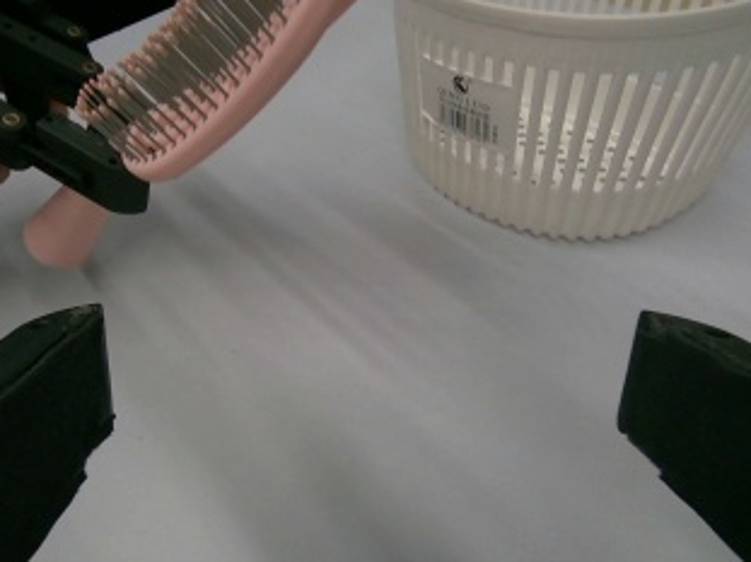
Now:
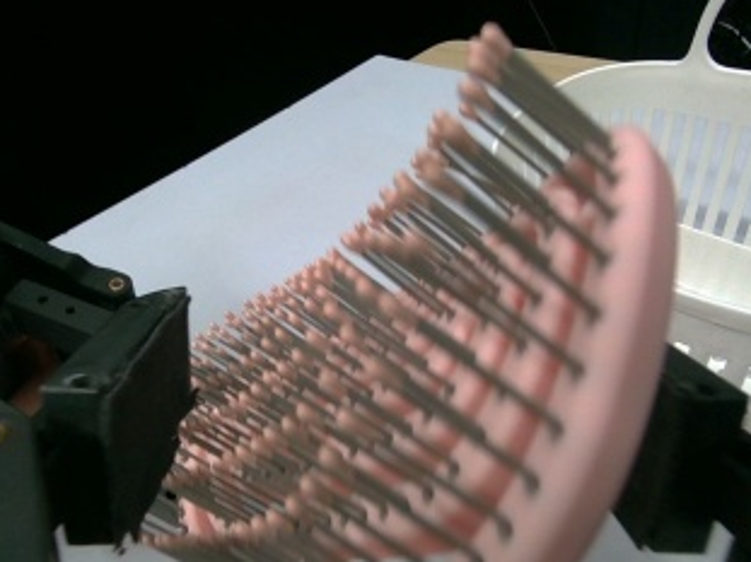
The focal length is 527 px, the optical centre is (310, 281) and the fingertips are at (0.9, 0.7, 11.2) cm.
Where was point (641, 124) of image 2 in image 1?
out of view
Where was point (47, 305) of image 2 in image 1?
[11, 30]
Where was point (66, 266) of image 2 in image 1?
[31, 3]
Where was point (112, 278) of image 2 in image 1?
[70, 26]
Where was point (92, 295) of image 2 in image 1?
[53, 34]
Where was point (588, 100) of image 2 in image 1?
out of view
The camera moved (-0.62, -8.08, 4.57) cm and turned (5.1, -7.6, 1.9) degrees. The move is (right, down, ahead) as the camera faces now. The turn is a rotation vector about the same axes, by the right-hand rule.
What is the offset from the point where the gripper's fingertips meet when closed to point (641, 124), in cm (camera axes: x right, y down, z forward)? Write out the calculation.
Same point in image 1: out of view, so can't triangulate
Depth by eye ~ 21.8 cm
Right of the camera ~ 13.8 cm
Down from the camera ~ -6.6 cm
Offset = (right, down, depth) - fingertips = (13.8, -6.6, 21.8) - (0.9, 0.7, 11.2) = (12.9, -7.3, 10.6) cm
Between the fingers? no
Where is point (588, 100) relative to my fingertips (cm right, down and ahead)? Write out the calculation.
Same point in image 1: out of view, so can't triangulate
Depth by eye ~ 21.8 cm
Right of the camera ~ 11.6 cm
Down from the camera ~ -7.6 cm
Offset = (right, down, depth) - fingertips = (11.6, -7.6, 21.8) - (0.9, 0.7, 11.2) = (10.7, -8.3, 10.6) cm
Between the fingers? no
